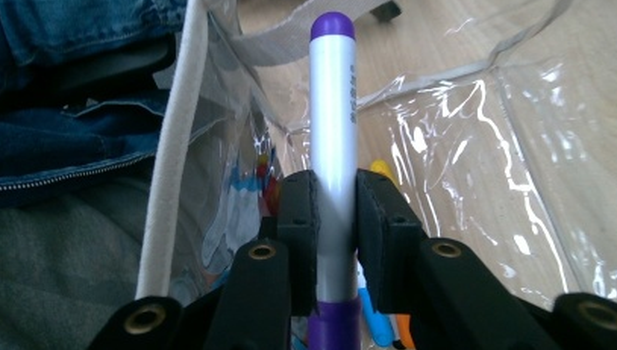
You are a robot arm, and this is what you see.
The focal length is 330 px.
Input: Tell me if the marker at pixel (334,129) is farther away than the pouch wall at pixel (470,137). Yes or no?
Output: no
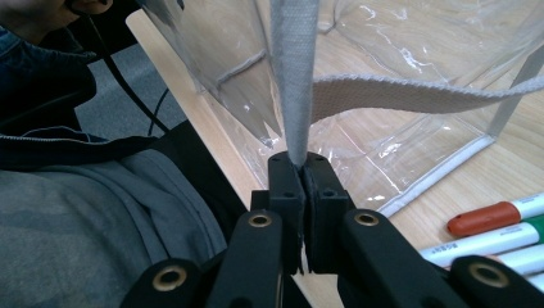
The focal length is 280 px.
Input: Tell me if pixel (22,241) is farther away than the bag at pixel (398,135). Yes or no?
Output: no
